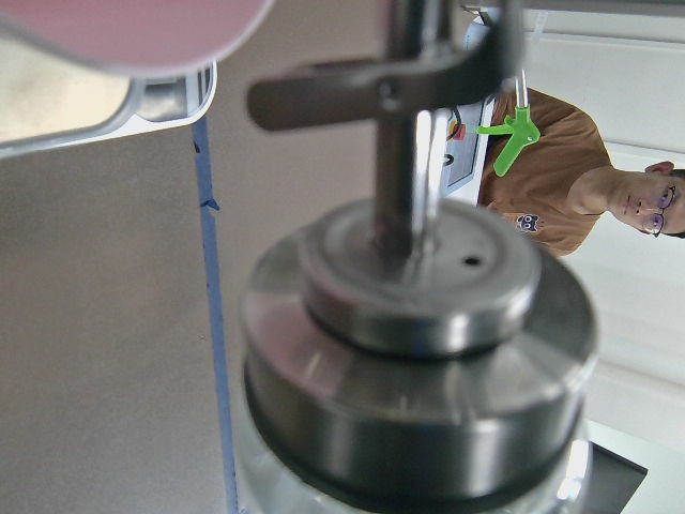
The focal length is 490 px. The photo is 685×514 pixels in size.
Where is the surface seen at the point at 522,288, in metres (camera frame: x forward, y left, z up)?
(0.136, -0.049, -0.009)

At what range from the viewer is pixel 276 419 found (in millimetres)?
137

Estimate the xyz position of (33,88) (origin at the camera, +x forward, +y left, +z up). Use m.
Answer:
(0.136, 0.086, 0.046)

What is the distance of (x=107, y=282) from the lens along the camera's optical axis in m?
0.219

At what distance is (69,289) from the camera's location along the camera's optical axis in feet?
0.667

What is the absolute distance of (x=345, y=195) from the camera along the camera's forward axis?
40.6cm

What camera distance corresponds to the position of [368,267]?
0.459ft

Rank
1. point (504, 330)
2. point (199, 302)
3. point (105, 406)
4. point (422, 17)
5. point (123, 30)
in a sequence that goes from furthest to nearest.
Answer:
1. point (199, 302)
2. point (105, 406)
3. point (504, 330)
4. point (422, 17)
5. point (123, 30)

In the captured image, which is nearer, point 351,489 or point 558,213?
point 351,489

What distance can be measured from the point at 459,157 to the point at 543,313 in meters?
0.827

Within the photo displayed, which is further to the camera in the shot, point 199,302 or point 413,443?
point 199,302

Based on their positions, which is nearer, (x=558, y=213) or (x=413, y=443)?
(x=413, y=443)

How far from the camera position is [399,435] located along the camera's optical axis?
0.397 ft

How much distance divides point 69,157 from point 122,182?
0.027m

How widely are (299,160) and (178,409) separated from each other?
0.566ft

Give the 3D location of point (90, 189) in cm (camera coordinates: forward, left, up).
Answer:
(20.0, 10.2, 2.7)

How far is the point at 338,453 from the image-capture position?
12.8 centimetres

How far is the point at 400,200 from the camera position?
0.438ft

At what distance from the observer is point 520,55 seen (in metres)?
0.124

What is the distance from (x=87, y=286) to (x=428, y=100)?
168 mm

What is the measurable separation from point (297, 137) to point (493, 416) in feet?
0.789

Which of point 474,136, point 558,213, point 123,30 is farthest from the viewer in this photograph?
point 558,213

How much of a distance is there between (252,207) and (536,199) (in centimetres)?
128.8
